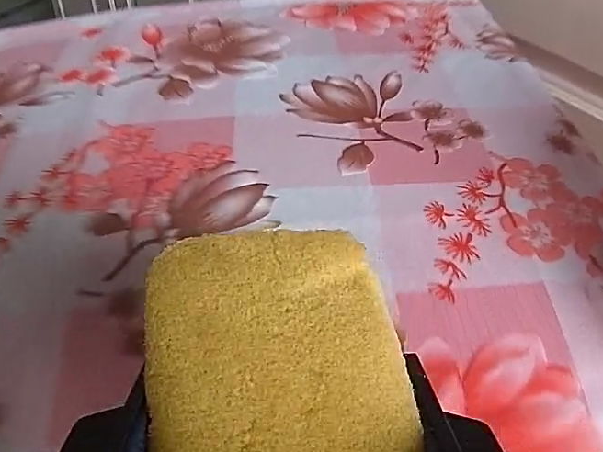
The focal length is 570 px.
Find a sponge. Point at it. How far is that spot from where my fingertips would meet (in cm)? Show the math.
Where the fingertips would meet: pixel (285, 387), depth ≈ 12.9 cm
Sponge: pixel (284, 418), depth ≈ 9.2 cm
Ahead = object depth - fingertip depth = 9.2 - 12.9 = -3.7 cm
Right of the fingertips ≈ 0.0 cm
Down from the fingertips ≈ -0.5 cm
Straight-line distance = √(ahead² + right² + down²) = √((-3.7)² + 0.0² + (-0.5)²) = 3.7 cm
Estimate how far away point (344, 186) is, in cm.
23.0
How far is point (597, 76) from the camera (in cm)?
43.0
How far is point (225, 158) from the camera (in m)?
0.246
